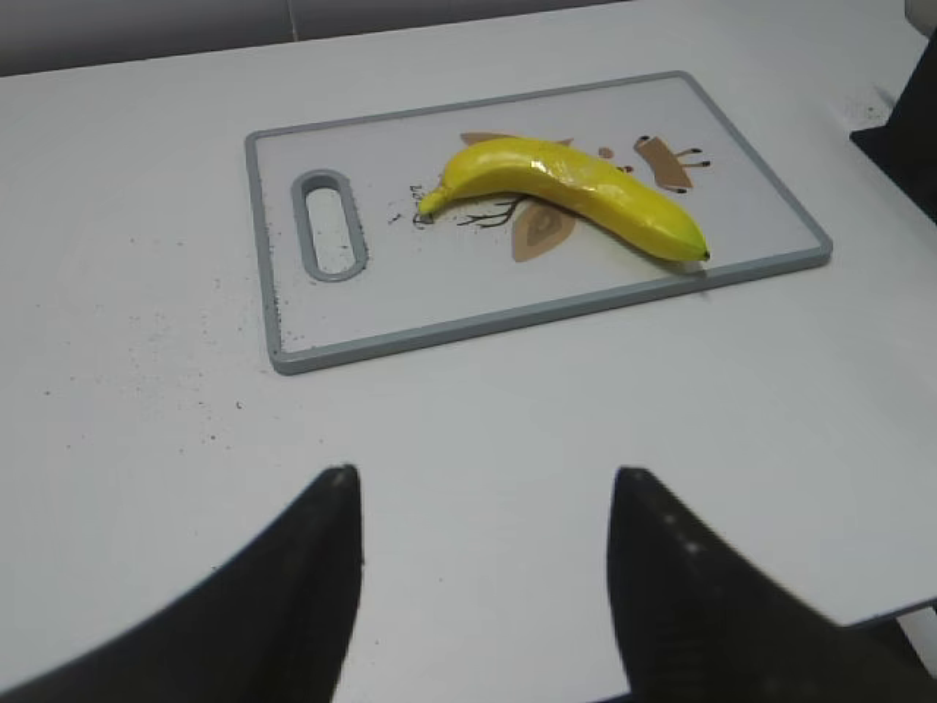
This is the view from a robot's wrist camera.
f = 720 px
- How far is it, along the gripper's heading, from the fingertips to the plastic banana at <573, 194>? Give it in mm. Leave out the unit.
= 368
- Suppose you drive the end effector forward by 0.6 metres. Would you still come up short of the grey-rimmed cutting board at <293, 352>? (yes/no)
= no
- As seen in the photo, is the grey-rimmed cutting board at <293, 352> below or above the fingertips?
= above
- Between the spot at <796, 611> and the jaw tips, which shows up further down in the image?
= the spot at <796, 611>
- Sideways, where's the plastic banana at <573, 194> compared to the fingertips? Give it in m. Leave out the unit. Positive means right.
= 0.061
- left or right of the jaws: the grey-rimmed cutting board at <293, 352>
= left
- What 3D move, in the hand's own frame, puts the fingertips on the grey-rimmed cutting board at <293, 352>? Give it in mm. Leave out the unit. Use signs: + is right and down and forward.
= [-110, 87, 290]
